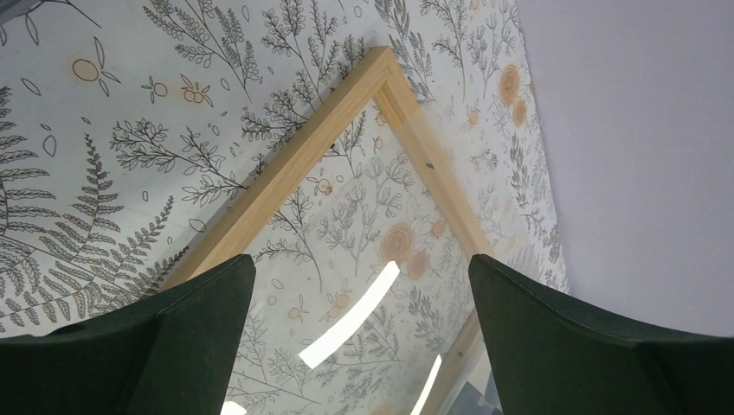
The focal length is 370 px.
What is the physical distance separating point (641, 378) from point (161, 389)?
93 millimetres

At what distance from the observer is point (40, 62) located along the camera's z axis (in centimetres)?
14.0

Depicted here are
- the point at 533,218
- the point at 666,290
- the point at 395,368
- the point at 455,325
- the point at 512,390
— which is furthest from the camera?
the point at 666,290

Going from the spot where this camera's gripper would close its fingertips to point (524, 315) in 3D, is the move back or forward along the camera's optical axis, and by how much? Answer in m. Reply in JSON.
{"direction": "back", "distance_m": 0.050}

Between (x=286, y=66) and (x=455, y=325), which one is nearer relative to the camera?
(x=286, y=66)

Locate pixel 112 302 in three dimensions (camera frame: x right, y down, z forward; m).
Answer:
(-0.123, 0.043, 0.177)

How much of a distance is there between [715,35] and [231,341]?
1.237 feet

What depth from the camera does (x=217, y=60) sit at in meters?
0.182

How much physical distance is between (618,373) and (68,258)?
0.654 feet

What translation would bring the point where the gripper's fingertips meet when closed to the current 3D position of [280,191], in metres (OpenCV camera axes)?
(-0.049, -0.030, 0.067)

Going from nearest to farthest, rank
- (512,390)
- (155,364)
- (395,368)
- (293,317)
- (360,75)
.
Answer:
(155,364), (512,390), (360,75), (293,317), (395,368)

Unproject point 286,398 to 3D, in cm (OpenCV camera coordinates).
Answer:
(-6.0, 13.6, 27.0)

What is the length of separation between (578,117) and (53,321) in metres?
0.462

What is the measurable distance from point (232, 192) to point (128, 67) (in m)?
0.074

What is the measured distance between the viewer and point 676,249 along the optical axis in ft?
1.502

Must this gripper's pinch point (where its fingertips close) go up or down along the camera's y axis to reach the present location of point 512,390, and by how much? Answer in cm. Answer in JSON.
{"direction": "down", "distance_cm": 3.3}

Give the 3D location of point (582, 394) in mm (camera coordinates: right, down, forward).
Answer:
(42, 36, 73)

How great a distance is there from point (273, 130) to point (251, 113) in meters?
0.016

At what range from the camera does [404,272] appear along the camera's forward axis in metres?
0.328

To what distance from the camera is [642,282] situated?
0.551 meters

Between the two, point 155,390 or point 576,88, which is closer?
point 155,390

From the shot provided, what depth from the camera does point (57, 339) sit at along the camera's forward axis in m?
0.060

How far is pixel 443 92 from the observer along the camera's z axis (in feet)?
0.998

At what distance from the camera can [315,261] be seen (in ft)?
0.839

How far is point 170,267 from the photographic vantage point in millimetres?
191

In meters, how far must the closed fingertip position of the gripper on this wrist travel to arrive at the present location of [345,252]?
0.126

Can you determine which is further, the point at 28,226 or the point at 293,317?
the point at 293,317
